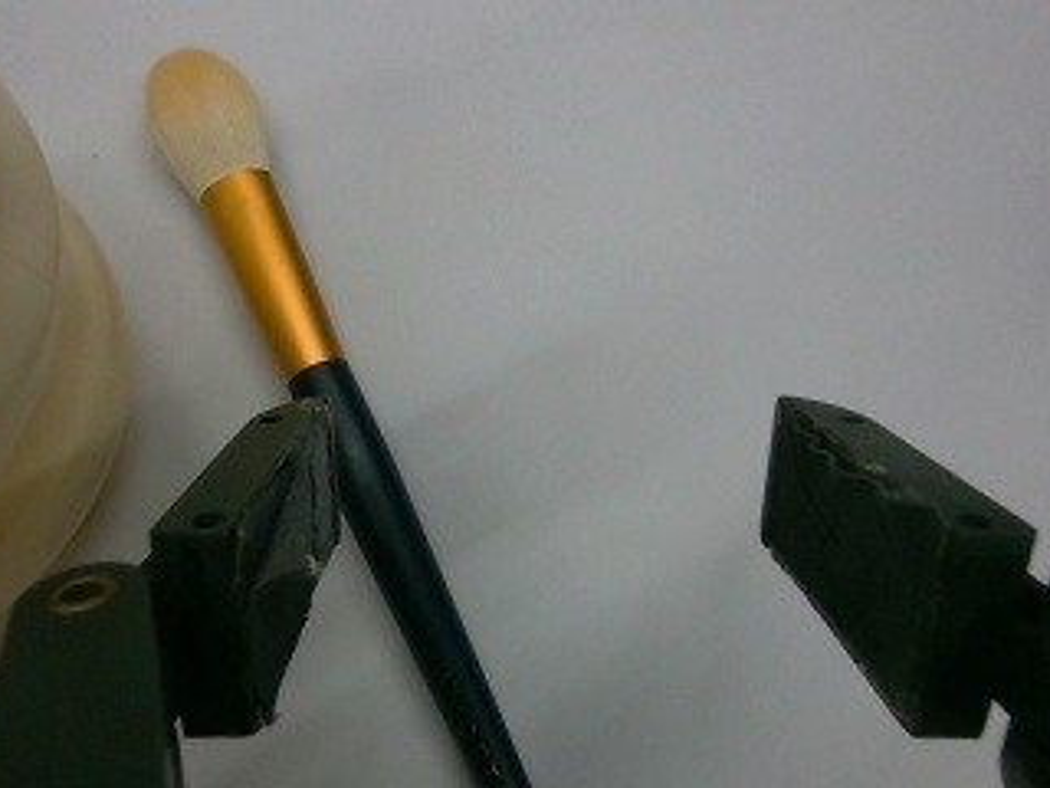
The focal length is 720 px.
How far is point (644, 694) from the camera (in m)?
0.14
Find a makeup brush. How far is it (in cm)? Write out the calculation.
Location: (201, 103)
Endpoints: (173, 53), (492, 690)
Apparent size = sqrt((492 - 173)^2 + (690 - 53)^2) = 712 px
Physical size: about 14.5 cm
Distance = focal length * physical size / apparent size = 720 * 14.5 / 712 = 14.7 cm
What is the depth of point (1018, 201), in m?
0.20
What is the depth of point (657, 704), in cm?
13.7
